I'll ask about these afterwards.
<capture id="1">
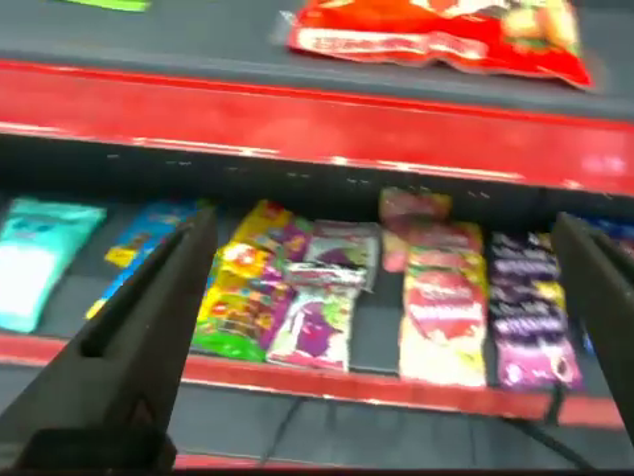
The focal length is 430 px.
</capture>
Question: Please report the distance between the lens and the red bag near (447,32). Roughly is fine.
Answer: About 24cm

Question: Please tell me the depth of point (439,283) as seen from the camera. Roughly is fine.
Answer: About 59cm

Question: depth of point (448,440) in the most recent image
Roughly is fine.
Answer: About 85cm

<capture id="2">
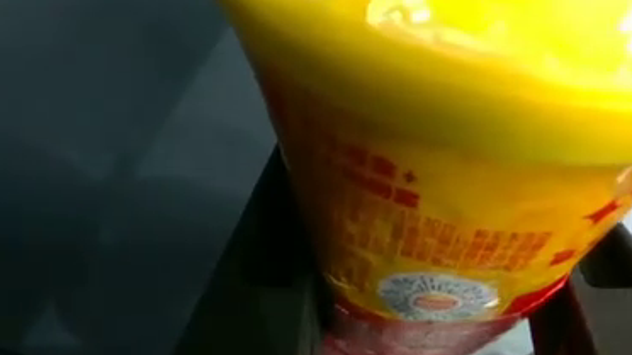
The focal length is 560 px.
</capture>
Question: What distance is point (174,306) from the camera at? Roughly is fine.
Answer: About 24cm

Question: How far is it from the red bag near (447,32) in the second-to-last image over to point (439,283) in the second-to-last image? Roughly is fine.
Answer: About 40cm

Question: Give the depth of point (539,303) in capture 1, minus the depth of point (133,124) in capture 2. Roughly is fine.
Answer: 32cm

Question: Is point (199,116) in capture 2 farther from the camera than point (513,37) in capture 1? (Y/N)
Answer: Y

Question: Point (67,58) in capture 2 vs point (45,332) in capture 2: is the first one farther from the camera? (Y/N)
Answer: Y

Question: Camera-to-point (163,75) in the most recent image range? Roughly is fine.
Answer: About 29cm

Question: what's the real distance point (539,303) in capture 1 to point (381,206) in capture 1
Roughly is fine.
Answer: About 28cm

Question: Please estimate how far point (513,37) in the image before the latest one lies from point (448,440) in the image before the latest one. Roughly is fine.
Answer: About 82cm

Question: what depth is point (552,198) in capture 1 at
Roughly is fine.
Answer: About 65cm

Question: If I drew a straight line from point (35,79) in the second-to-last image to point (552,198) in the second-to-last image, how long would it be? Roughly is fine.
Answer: About 66cm

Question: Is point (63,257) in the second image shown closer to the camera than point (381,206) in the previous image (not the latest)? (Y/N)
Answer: Y

